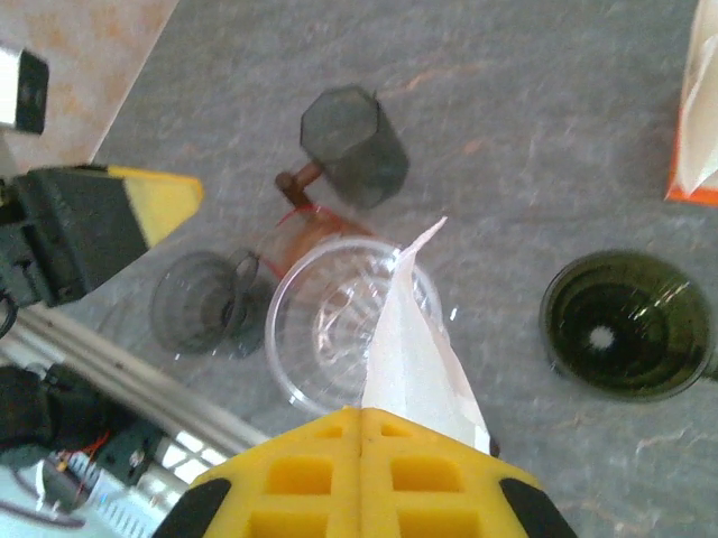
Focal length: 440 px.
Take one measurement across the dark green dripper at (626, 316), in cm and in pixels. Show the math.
Actual size ≈ 10.4 cm
Edge pixels: (626, 250), (626, 400)
Apparent size = 400 - 250 = 150 px
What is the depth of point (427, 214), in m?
0.456
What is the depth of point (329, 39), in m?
0.570
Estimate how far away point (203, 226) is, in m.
0.550
